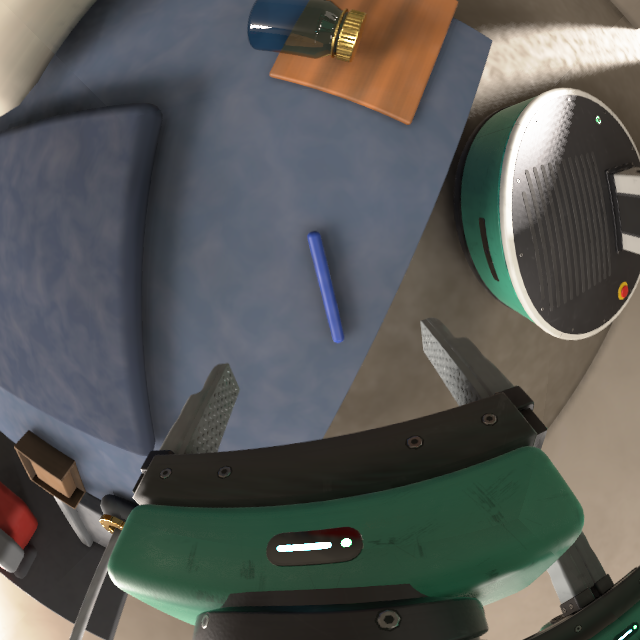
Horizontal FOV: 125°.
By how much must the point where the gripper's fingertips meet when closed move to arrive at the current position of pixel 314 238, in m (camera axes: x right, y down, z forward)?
(-0.009, -0.104, 0.127)

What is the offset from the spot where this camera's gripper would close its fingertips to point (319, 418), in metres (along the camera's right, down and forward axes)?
(-0.004, 0.116, 0.230)

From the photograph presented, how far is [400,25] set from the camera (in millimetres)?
200

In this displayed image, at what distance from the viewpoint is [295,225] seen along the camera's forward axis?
299mm

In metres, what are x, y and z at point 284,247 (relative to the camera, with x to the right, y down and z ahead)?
(-0.038, -0.078, 0.307)

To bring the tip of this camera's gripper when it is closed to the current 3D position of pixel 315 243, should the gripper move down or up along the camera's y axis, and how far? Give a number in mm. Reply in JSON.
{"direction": "up", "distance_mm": 99}

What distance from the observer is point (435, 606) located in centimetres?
2.8

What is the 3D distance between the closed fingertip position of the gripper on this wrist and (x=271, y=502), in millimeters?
108

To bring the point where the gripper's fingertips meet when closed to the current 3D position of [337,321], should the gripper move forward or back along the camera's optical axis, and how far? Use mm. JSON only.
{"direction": "forward", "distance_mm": 162}

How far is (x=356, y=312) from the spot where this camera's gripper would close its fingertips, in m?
0.179

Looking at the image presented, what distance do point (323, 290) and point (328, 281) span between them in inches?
0.44

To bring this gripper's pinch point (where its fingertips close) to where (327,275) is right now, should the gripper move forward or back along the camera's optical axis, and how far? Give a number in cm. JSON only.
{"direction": "forward", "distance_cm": 14.3}

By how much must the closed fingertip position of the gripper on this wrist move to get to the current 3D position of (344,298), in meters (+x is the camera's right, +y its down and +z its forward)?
(0.024, -0.045, 0.166)

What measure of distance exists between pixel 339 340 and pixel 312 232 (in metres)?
0.124

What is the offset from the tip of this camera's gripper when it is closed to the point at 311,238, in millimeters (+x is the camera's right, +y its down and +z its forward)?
(-12, -104, 128)

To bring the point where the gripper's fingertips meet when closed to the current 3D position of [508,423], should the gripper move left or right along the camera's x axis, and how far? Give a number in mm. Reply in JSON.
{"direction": "right", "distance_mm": 44}

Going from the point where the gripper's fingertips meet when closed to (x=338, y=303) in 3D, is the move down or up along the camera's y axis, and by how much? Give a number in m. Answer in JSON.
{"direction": "up", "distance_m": 0.040}

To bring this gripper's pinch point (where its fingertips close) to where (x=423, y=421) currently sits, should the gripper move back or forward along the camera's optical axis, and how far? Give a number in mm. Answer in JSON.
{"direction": "back", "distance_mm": 92}

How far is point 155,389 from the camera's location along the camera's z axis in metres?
0.377
